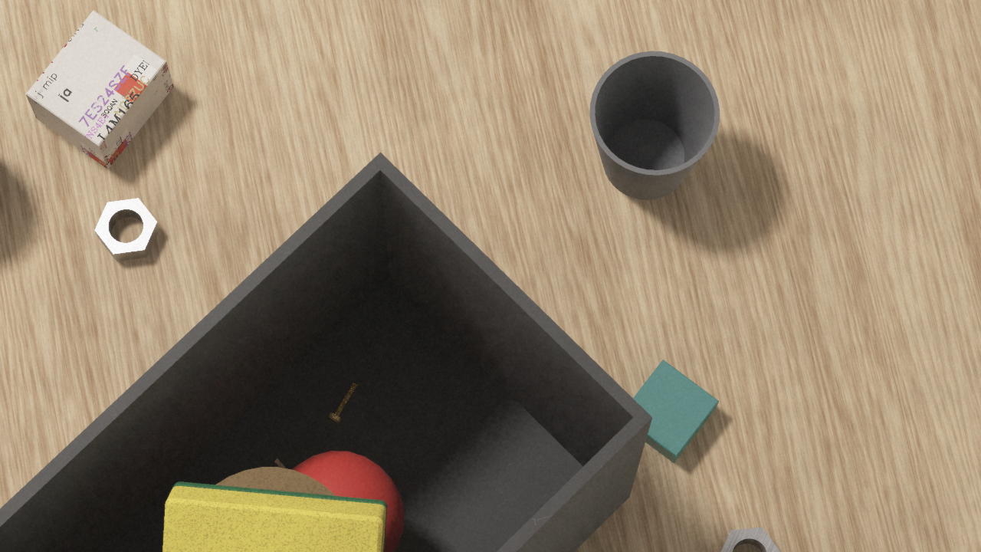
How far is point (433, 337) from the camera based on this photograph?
177.8 centimetres

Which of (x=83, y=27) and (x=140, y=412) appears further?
(x=83, y=27)

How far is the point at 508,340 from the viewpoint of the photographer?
65.01 inches

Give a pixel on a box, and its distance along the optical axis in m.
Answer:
(100, 89), 1.768 m

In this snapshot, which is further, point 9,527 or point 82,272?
point 82,272

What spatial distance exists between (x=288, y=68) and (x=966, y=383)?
44.8cm

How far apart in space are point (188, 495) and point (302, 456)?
0.719 ft

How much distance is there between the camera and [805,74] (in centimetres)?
182.5

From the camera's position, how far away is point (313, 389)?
5.804 ft

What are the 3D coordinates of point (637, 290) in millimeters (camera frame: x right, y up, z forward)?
(87, -9, 1789)

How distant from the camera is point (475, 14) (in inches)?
72.16

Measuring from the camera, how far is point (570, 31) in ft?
6.006

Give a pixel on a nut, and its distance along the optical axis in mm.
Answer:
(120,212), 1786 mm

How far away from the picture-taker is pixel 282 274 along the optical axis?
1.584m

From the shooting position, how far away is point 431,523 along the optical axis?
174.9cm

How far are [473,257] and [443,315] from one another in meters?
0.185

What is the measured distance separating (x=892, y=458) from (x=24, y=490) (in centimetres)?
52.7

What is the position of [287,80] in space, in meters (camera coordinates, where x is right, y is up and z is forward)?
(-0.123, 0.118, 1.821)
